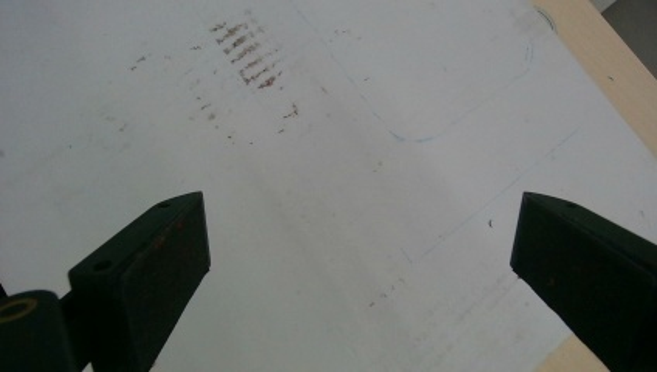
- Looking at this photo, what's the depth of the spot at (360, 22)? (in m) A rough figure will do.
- about 0.30 m
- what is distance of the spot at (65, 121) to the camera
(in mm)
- about 258 mm
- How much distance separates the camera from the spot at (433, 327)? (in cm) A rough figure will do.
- about 26 cm
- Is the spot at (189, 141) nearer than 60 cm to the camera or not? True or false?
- true
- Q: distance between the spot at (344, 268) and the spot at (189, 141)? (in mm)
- about 158 mm
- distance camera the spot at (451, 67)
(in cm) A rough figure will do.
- about 31 cm
